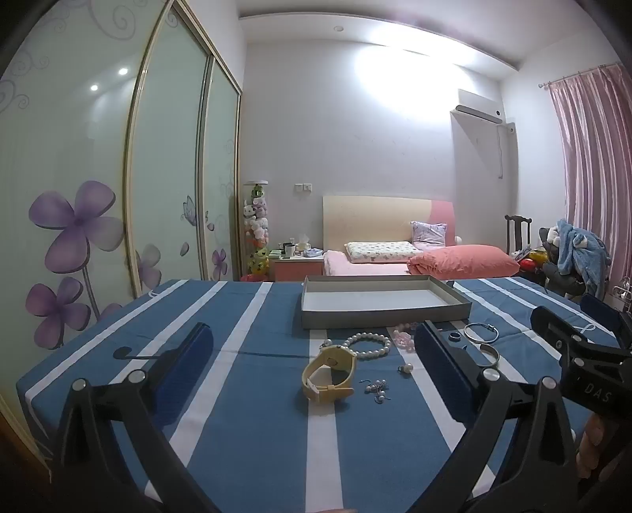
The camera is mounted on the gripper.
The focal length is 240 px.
What distance separates the yellow watch at [330, 375] from the camera? Answer in a sentence. The distance from the camera to the yellow watch at [330, 375] is 0.28 m.
Depth estimate for point [338, 316], please. Answer in a sentence. Relative to the camera, point [338, 316] sits at a depth of 0.39 m.
Which is the more distant of point [485, 314] and the bed at [369, 268]? Answer in a sentence. Of the pair point [485, 314] and the bed at [369, 268], the one farther out is the bed at [369, 268].
How distant is point [283, 274] from the bed at [369, 268]? Answer in a sentence. The distance separating the bed at [369, 268] and point [283, 274] is roughly 0.78 m.
Is point [450, 201] at less than 1 m from the camera? Answer yes or no. No.
which one closer to camera, point [458, 217] or point [226, 96]? Answer in a sentence. Weighing point [458, 217] against point [226, 96] for camera distance, the nearer is point [226, 96].
